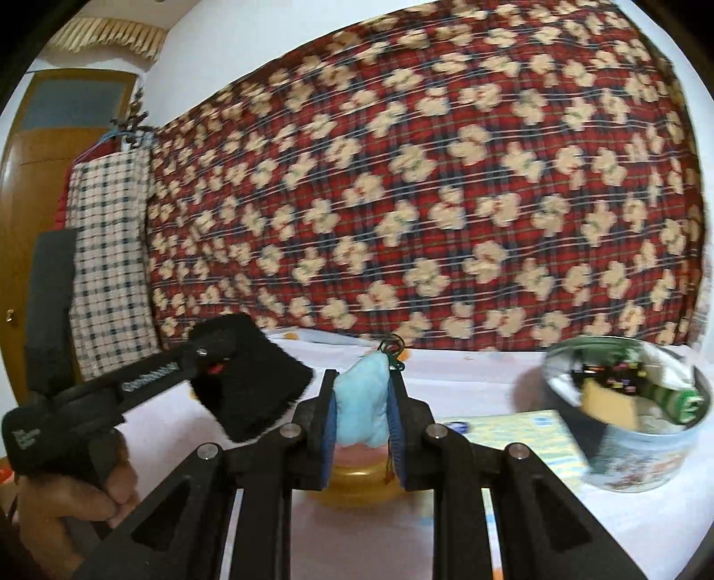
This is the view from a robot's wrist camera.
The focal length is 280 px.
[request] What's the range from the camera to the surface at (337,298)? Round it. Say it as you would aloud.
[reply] twenty-two inches
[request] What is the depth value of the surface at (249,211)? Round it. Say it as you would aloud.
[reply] twenty-three inches
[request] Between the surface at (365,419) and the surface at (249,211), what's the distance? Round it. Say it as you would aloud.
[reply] twenty-five inches
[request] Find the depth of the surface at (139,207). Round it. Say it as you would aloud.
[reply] twenty-nine inches
